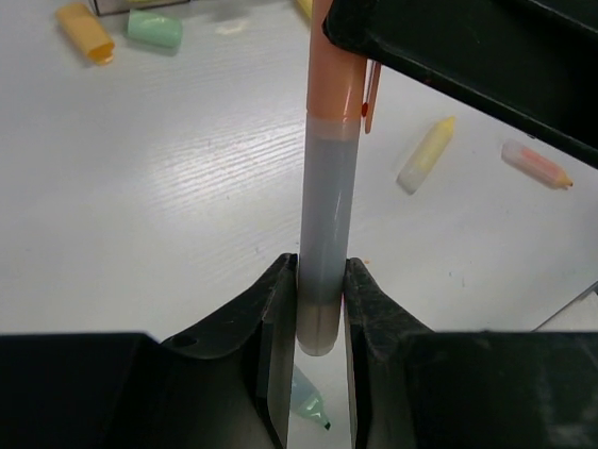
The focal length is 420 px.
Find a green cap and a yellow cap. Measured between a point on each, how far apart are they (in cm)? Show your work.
Green cap: pixel (155, 29), depth ≈ 32.8 cm
Yellow cap: pixel (77, 20), depth ≈ 30.4 cm
Gap across the image ≈ 4.8 cm
Depth gap = 32.8 − 30.4 = 2.4 cm
Distance = √(gap across the image² + depth gap²) = √(4.8² + 2.4²) = 5.4 cm
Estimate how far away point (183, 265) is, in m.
0.311
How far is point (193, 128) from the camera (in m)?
0.338
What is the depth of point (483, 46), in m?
0.091
